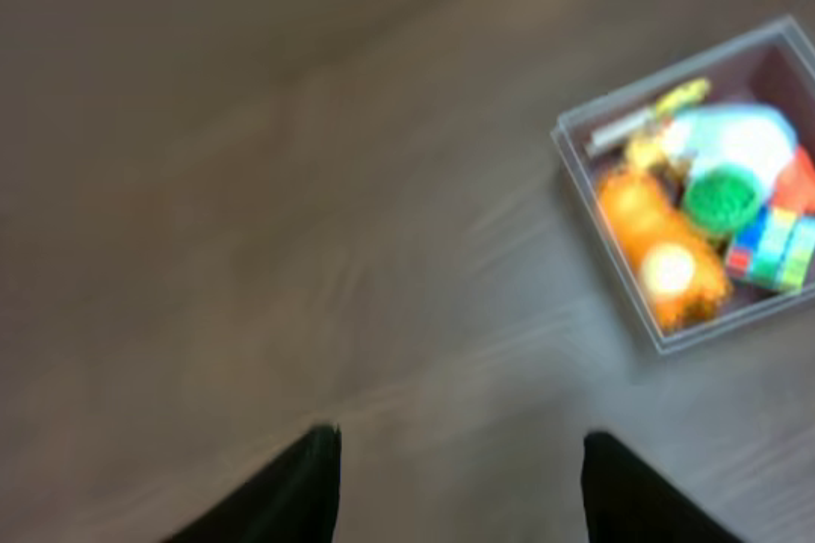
### I need to center on the colour cube. Shift left or right?
Easy: right.

### In this wrist-cam shot, is the orange toy at 676,265 on the left or the right side of the fingers?
Confirmed: right.

### How much more forward travel do the fingers need to be level with the orange toy at 676,265 (millimeters)?
Roughly 270 mm.

### How much further along its pointing direction must the tool tip go to reach the level of the colour cube (millimeters)?
I'd say 274 mm.

